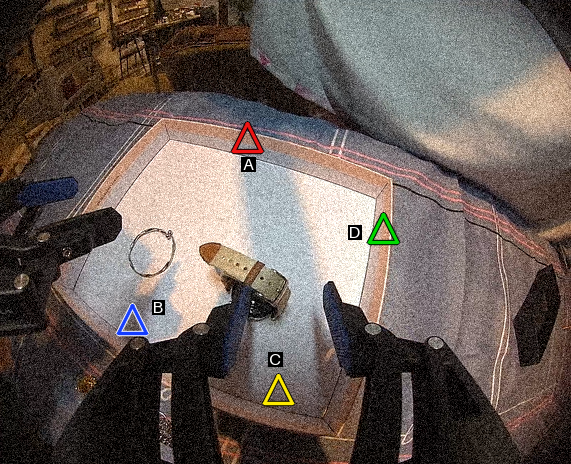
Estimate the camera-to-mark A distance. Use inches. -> 8.9
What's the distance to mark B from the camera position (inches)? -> 6.0
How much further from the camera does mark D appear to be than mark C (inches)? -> 2.0
